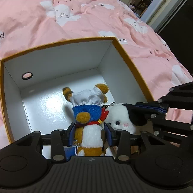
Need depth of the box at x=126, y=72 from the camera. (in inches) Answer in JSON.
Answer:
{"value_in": 8.6}
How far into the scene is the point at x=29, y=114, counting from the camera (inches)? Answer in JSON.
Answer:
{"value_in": 8.1}
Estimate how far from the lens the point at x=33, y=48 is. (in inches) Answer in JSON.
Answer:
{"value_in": 5.6}
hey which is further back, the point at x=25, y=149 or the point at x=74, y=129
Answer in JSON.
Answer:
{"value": "point at x=74, y=129"}
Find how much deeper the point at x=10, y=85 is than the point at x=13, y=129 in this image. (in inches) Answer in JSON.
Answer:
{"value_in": 1.5}
